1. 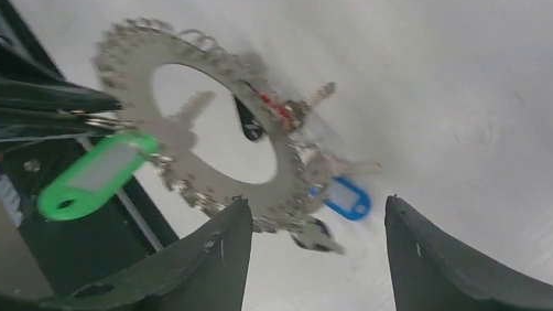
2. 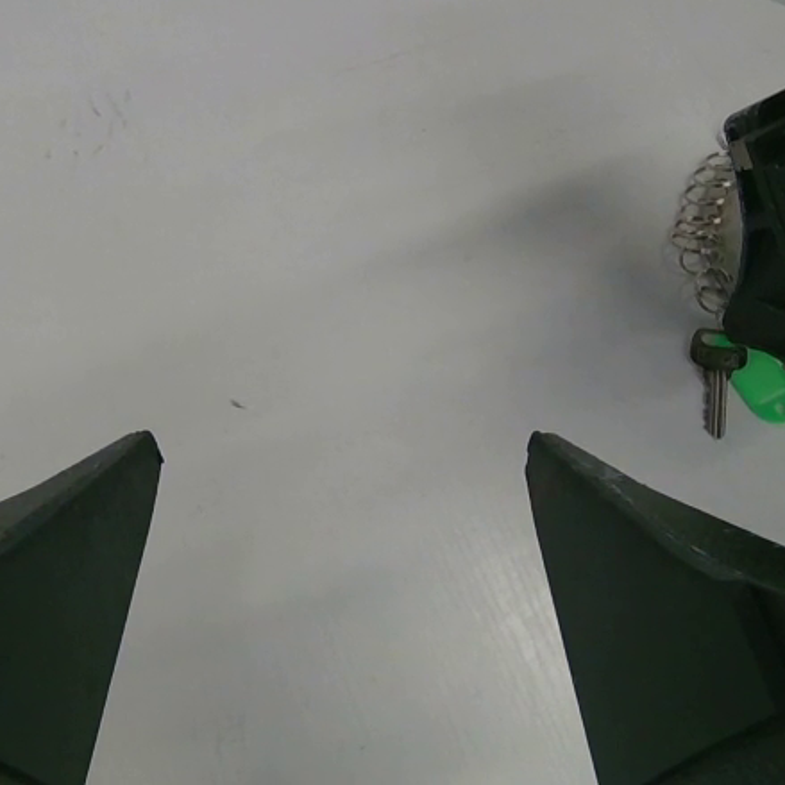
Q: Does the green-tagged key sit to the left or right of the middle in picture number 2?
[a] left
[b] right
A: b
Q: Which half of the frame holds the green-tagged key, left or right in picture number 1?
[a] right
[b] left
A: b
